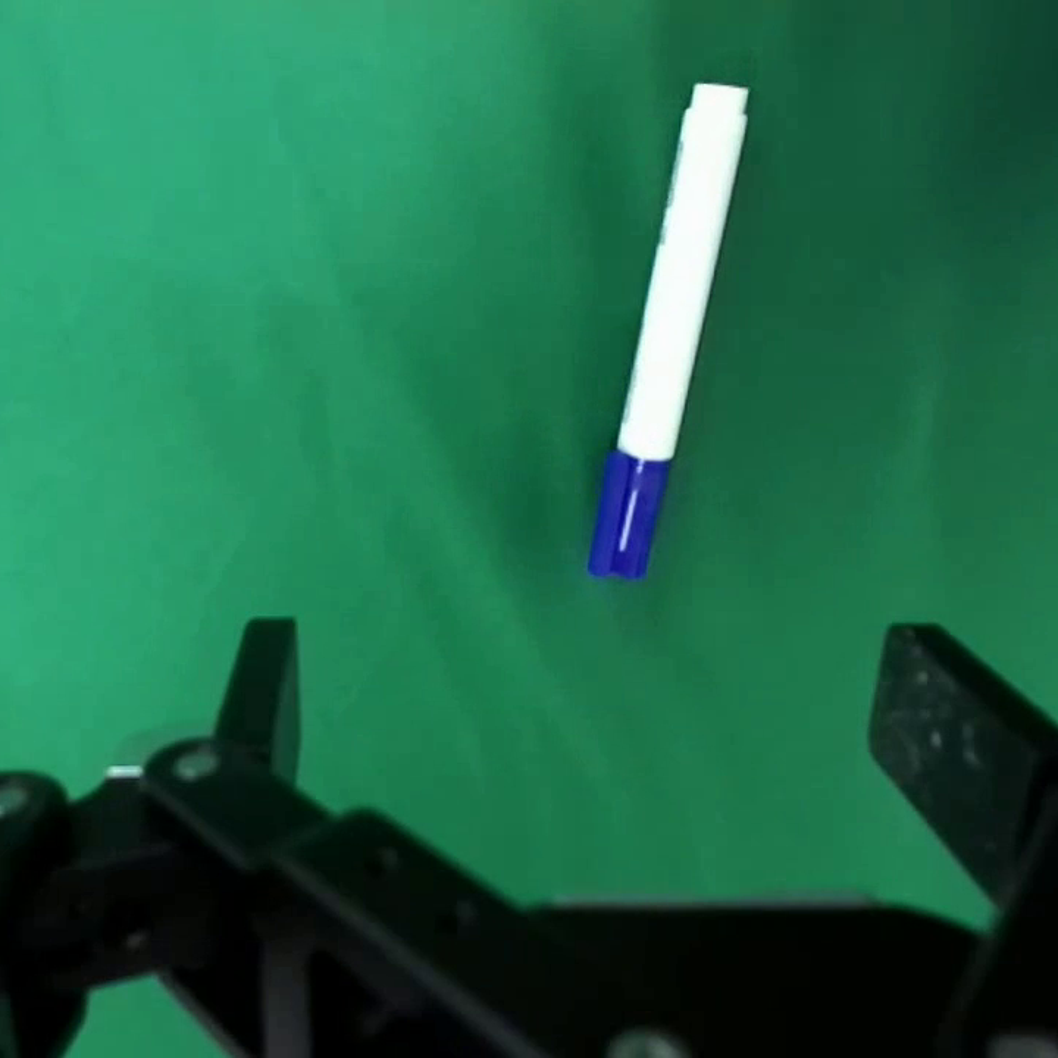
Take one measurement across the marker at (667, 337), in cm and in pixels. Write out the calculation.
Actual size ~ 13.2 cm
Opposite edges: (614, 576), (723, 86)
Apparent size = sqrt((723 - 614)**2 + (576 - 86)**2) = 502 px
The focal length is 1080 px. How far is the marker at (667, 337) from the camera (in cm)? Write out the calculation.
Depth = focal length * actual size / apparent size = 1080 * 13.2 / 502 = 28.4 cm
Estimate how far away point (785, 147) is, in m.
0.274
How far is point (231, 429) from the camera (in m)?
0.313
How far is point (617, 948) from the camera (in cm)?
9.1
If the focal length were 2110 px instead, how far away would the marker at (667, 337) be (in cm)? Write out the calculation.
Depth = focal length * actual size / apparent size = 2110 * 13.2 / 502 = 55.5 cm
